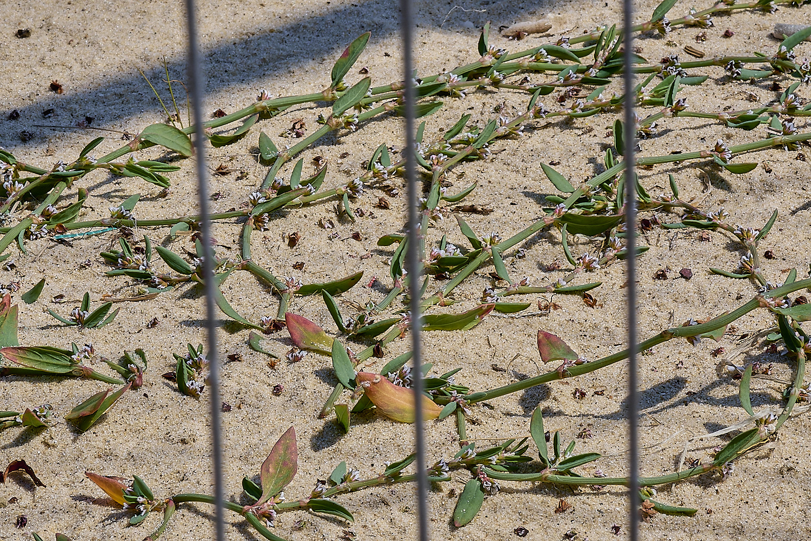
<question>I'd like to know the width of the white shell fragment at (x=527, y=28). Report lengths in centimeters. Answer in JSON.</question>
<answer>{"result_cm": 0.5}</answer>
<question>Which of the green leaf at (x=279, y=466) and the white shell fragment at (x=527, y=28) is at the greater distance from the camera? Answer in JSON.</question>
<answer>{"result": "white shell fragment"}</answer>
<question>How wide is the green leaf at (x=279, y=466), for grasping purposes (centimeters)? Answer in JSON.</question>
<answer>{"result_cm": 0.8}</answer>
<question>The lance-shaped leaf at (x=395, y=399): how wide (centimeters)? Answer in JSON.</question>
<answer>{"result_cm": 0.9}</answer>
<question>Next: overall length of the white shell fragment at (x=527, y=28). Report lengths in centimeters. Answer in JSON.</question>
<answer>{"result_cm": 2.0}</answer>
